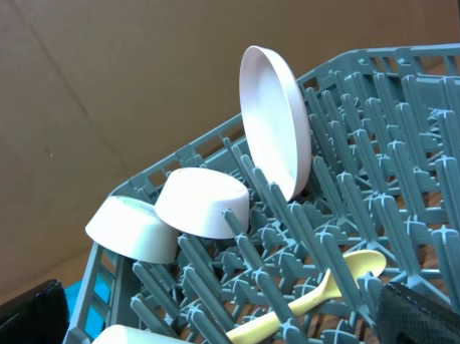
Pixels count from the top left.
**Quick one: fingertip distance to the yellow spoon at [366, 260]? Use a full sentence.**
Measured at the fingertips, my distance to the yellow spoon at [366, 260] is 20.1cm.

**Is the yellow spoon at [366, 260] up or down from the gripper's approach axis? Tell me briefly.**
Go down.

